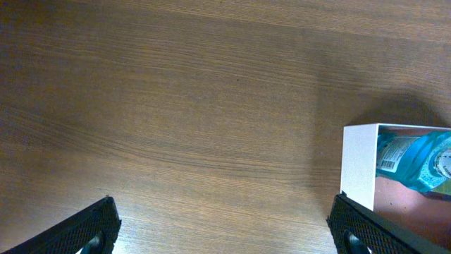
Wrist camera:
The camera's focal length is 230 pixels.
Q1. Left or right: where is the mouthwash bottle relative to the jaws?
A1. Right.

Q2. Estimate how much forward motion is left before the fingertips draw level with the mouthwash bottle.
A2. 16.0 cm.

